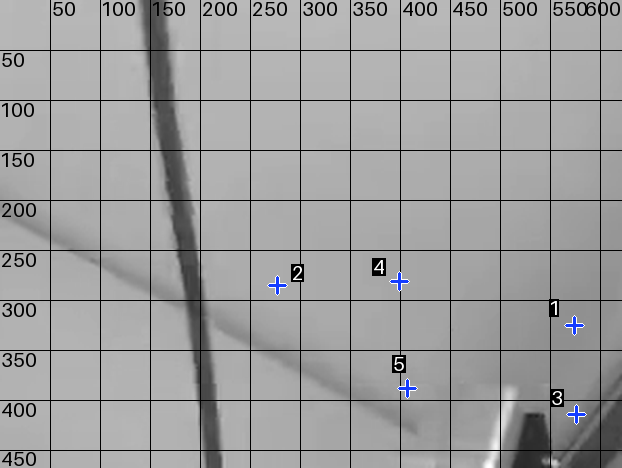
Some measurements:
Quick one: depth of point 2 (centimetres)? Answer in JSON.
{"estimate_cm": 101.3}

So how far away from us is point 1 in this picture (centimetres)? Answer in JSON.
{"estimate_cm": 98.3}

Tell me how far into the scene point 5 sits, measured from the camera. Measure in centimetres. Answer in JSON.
{"estimate_cm": 103.4}

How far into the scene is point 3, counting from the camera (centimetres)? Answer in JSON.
{"estimate_cm": 101.9}

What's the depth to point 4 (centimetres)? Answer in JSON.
{"estimate_cm": 99.1}

